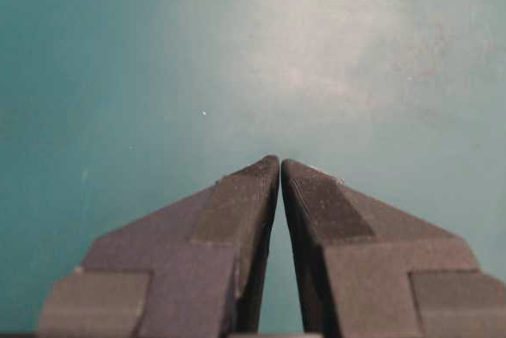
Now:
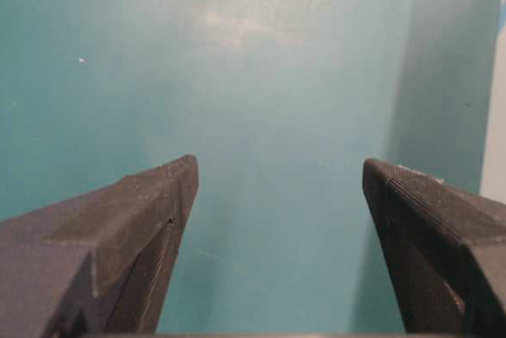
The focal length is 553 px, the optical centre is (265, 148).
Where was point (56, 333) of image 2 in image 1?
on the gripper
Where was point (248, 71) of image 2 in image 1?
[385, 132]
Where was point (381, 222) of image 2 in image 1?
on the gripper
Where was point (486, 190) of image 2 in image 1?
out of view
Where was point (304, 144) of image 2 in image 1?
[448, 220]
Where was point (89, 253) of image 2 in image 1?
on the gripper
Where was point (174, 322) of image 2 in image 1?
out of view
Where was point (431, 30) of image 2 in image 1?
out of view
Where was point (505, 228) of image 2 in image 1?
on the gripper
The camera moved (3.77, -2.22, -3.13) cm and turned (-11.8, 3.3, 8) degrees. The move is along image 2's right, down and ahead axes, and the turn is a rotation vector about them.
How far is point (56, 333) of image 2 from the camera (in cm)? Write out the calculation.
In image 1: it moves with the camera, so can't triangulate
Depth ~ 6.7 cm
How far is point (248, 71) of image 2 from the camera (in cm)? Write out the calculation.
In image 1: (385, 132)
Lens distortion: small
Without the rotation = (385, 132) rotated by (11.8, -3.3, -8) degrees = (344, 2)
Disparity in x = 344 - 248 = 96 px
Pixels from centre = 344 - 265 = 79 px
Depth = (focal length * move right - pixels from centre * move ahead) / disparity = (553 * 3.77 - 79 * (-3.13)) / 96 = (2084.81 - (-247.27)) / 96 = 2332.08 / 96 = 24.3 cm
